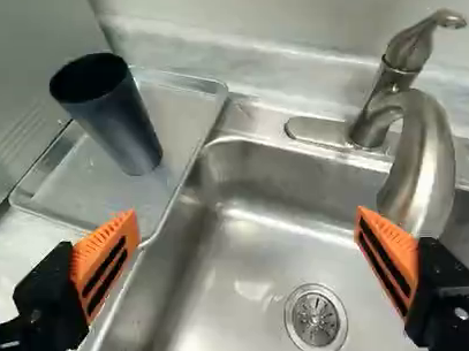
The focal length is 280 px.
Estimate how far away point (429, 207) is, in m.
0.198
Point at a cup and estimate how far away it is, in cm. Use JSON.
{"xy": [110, 112], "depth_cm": 31.4}
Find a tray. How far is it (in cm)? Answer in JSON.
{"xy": [199, 83], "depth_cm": 52.8}
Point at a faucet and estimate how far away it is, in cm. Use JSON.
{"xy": [422, 158], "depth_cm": 20.4}
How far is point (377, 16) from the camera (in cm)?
40.4
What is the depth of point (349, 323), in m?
0.499
